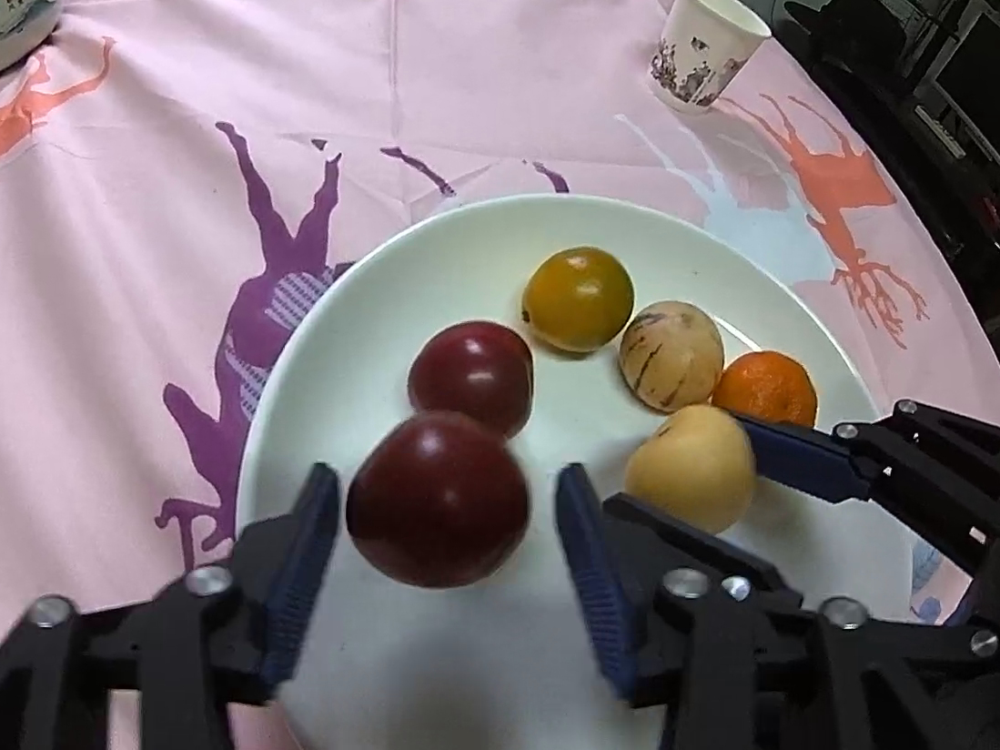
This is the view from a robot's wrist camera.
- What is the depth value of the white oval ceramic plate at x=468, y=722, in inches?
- 5.4 inches
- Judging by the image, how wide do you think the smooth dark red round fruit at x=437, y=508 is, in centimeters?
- 3.4 centimeters
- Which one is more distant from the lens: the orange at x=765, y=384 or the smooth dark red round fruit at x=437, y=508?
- the orange
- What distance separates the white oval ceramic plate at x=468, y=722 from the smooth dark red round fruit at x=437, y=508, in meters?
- 0.092 meters
